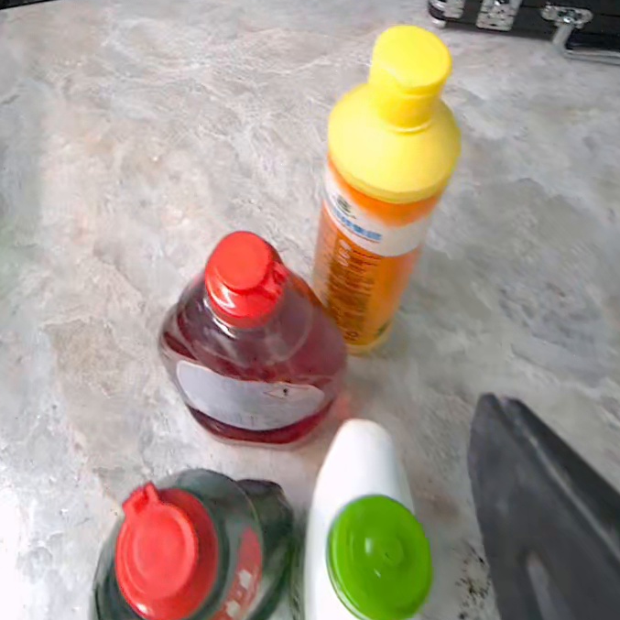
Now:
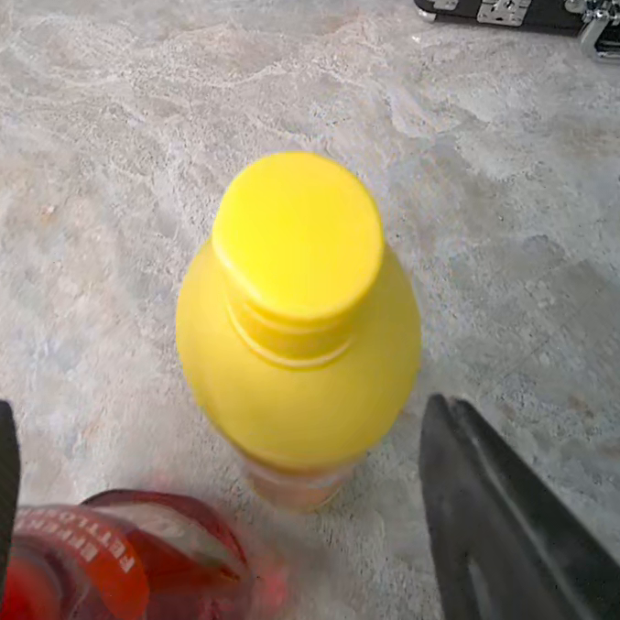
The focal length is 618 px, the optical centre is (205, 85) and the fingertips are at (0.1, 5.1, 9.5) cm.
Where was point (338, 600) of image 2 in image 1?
[387, 411]
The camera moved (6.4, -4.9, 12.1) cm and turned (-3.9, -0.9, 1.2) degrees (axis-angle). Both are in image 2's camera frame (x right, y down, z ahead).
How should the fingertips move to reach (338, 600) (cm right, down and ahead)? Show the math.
In image 1: (387, 411)
Lens distortion: small
Without the rotation = (387, 411) rotated by (3.9, 0.9, -1.2) degrees = (398, 357)
Parallax in y = 357 − 600 = -243 px
Pixels from centre = 357 − 85 = 272 px
Depth = (focal length × move down − pixels from centre × move ahead) ÷ parallax = (618 × (-4.9) − 272 × 12.1) ÷ (-243) = (-3028.2 − 3291.2) ÷ (-243) = -6319.4 ÷ (-243) = 26.0 cm
Right of the camera ≈ 5.5 cm
Down from the camera ≈ 20.3 cm
Offset = (right, down, depth) − fingertips = (5.5, 20.3, 26.0) − (0.1, 5.1, 9.5) = (5.4, 15.2, 16.5) cm
Between the fingers? no
